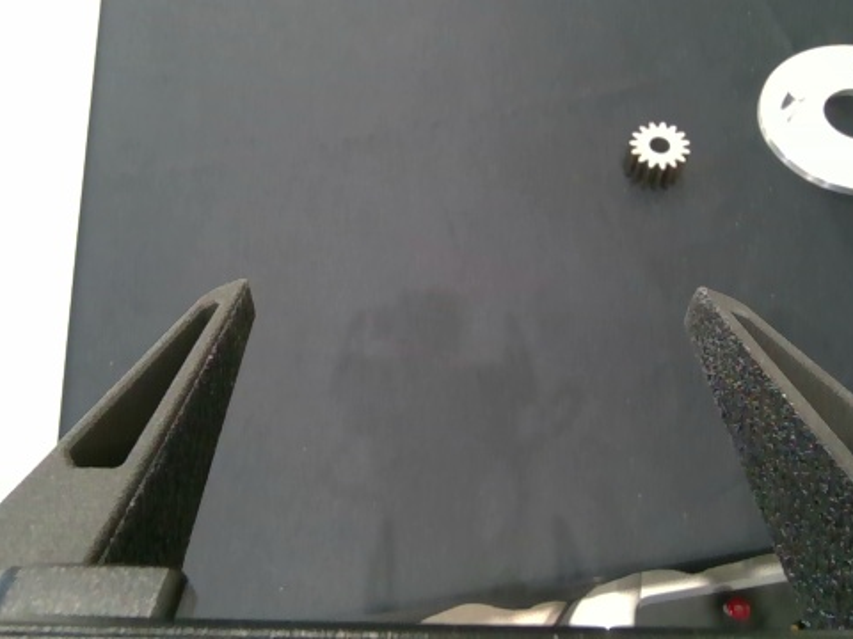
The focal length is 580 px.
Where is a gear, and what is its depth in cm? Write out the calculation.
Location: (658, 148)
Endpoints: (647, 183), (667, 124)
Size in the image = √((667 - 647)² + (183 - 124)²) = 62 px
True size ≈ 4.5 cm
Distance from the camera = focal length · true size / size in the image = 580 · 4.5 / 62 = 42.1 cm
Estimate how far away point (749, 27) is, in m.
0.49
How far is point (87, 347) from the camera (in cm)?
41.8
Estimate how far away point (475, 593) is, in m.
0.34
